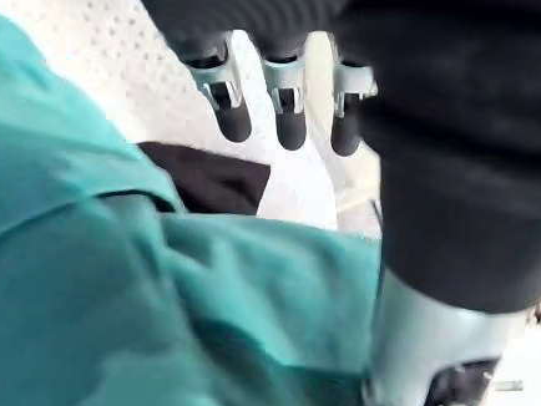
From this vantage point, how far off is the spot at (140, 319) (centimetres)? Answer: Around 8.8 cm.
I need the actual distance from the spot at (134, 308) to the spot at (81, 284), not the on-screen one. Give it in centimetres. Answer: It comes to 1.4 cm.
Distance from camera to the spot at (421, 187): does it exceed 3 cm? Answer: yes
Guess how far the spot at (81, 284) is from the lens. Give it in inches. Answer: That's 3.6 in.
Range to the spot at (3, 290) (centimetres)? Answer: The camera is 9.0 cm from the spot at (3, 290).
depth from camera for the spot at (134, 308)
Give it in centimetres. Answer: I'd estimate 9.0 cm.
